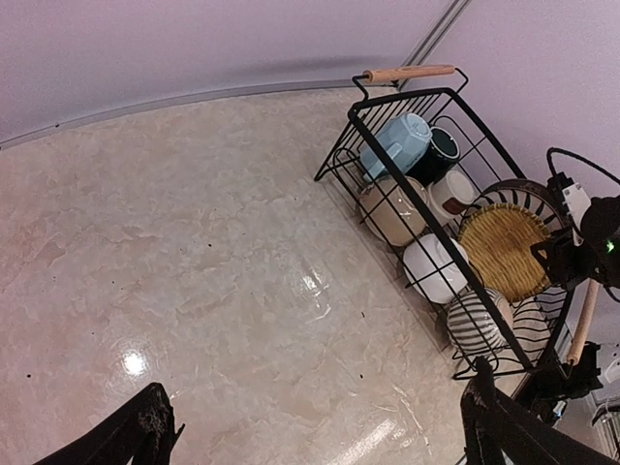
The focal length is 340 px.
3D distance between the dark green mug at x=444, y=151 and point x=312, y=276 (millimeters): 310
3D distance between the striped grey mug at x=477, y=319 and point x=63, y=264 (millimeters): 527
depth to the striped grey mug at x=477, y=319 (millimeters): 410
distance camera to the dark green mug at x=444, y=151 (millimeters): 542
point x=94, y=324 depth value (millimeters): 322
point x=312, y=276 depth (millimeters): 459
